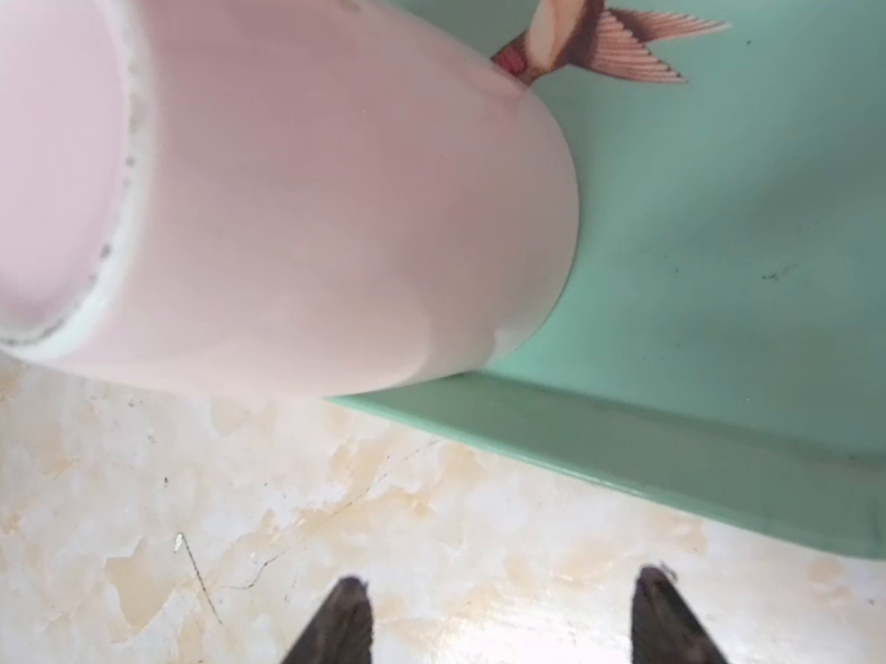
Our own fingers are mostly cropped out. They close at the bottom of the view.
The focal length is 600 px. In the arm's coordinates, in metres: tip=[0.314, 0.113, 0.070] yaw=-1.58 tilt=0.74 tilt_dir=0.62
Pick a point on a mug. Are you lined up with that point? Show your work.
Mug: at (257, 191)
Spot straight below the gripper: (620, 514)
Offset right in the picture ≈ -0.023 m
Offset up in the picture ≈ 0.060 m
Picture right, in the arm's axes = (cos(yaw), sin(yaw)) = (cos(-1.58), sin(-1.58)) = (-0.009, -1.000)
Picture up, in the arm's axes = (-sin(yaw), cos(yaw)) = (1.000, -0.009)
Move = offset right · picture right + offset up · picture up = -0.023 · (-0.009, -1.000) + 0.060 · (1.000, -0.009) = (0.060, 0.022) m
New position = tip + move = (0.314, 0.113) + (0.060, 0.022) = (0.374, 0.135) m
Length of the move = √(0.060² + 0.022²) = 0.064 m
Lined up (within 0.02 m)? 0.064 ≥ 0.02, so no
